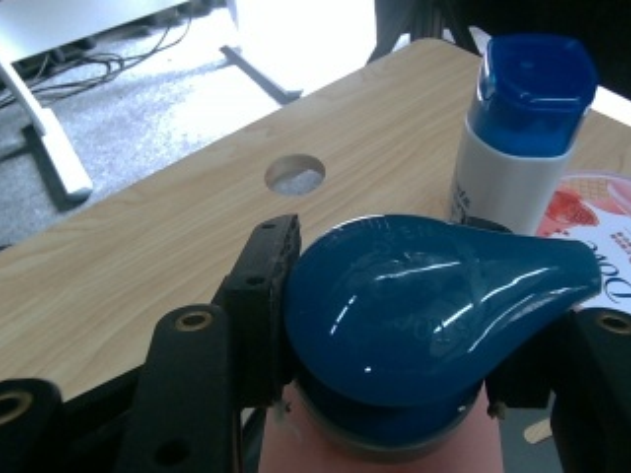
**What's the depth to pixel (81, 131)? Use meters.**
1.464m

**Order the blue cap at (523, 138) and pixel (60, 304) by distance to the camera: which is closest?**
the blue cap at (523, 138)

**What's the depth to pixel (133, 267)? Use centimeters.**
31.2cm

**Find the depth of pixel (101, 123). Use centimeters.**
148.1cm

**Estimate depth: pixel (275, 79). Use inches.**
60.7in

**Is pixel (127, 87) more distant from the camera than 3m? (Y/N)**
N

